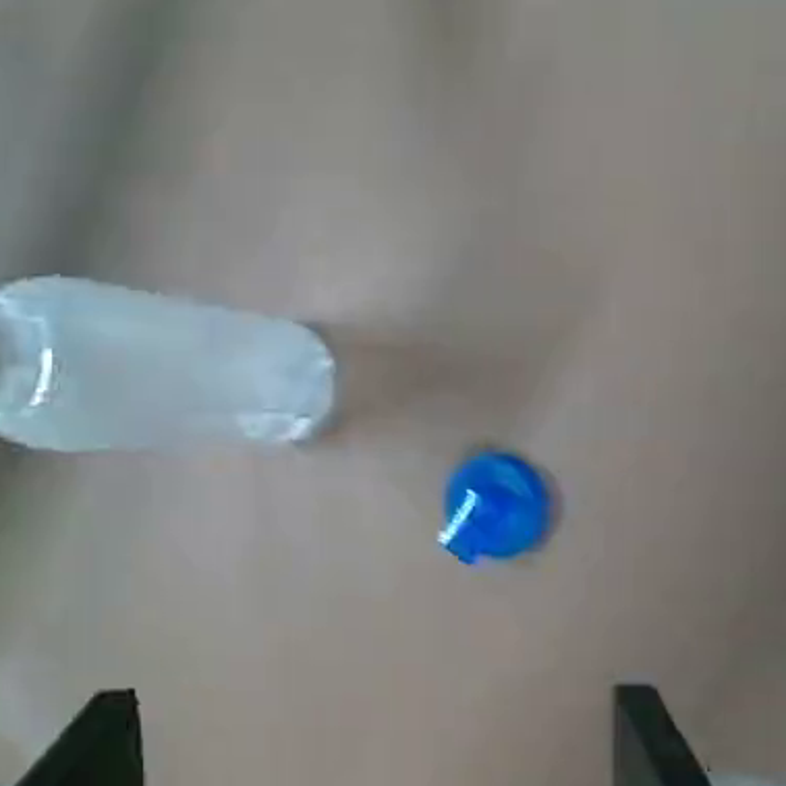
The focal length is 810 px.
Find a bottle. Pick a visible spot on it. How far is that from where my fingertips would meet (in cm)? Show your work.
Where the fingertips would meet: pixel (383, 691), depth ≈ 15.6 cm
Bottle: pixel (59, 363), depth ≈ 36.9 cm
Ahead = object depth - fingertip depth = 36.9 - 15.6 = 21.3 cm
Right of the fingertips ≈ -16.1 cm
Down from the fingertips ≈ -7.6 cm
Total distance = √(ahead² + right² + down²) = √(21.3² + (-16.1)² + (-7.6)²) = 27.8 cm
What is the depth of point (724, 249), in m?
0.444
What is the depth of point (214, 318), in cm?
46.8
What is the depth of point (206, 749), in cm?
60.3
